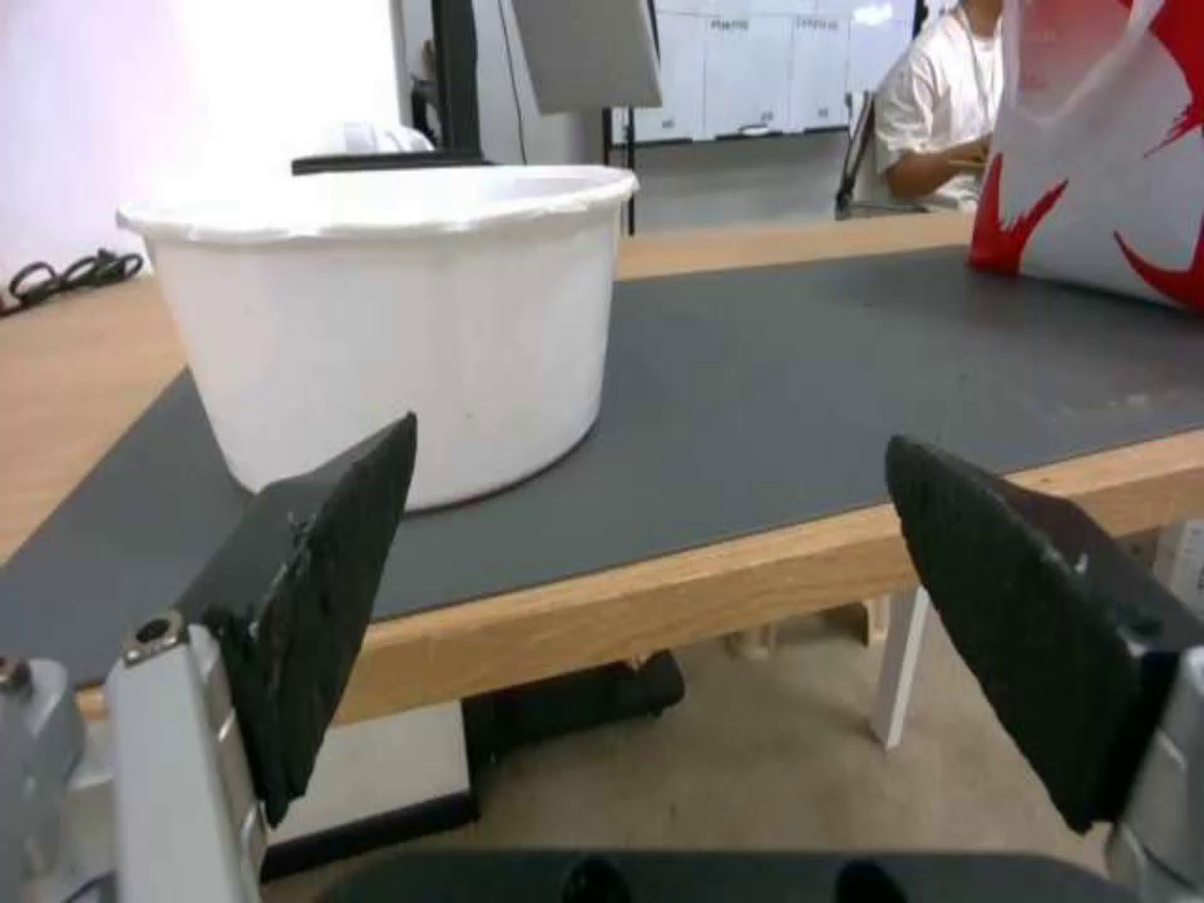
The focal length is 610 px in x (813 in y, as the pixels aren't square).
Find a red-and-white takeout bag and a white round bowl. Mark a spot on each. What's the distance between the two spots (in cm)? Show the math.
Red-and-white takeout bag: at (1105, 138), depth ≈ 44.8 cm
White round bowl: at (390, 319), depth ≈ 23.3 cm
Offset in the image plane ≈ 47.6 cm
Depth offset = 44.8 - 23.3 = 21.5 cm
Total distance = sqrt(offset in the image plane^2 + depth offset^2) = sqrt(47.6^2 + 21.5^2) = 52.2 cm
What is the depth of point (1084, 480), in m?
0.282
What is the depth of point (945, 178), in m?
1.876
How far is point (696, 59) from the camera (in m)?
2.773
